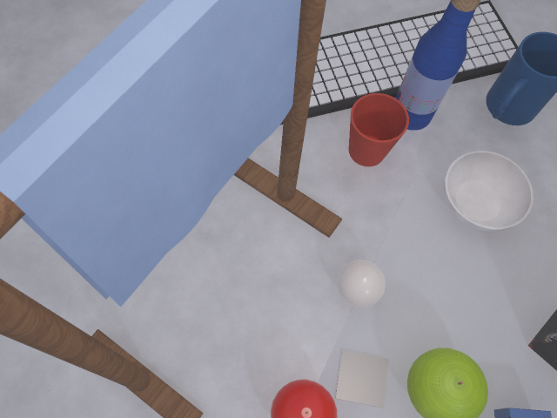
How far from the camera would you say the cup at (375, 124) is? 28.9 inches
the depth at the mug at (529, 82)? 27.3 inches
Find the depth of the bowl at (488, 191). 28.5 inches
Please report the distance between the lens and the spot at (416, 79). 26.6 inches
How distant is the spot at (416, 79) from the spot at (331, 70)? 5.9 inches
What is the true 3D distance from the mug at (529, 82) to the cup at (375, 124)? 8.0 inches
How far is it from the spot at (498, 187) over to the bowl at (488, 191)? 0.5 inches
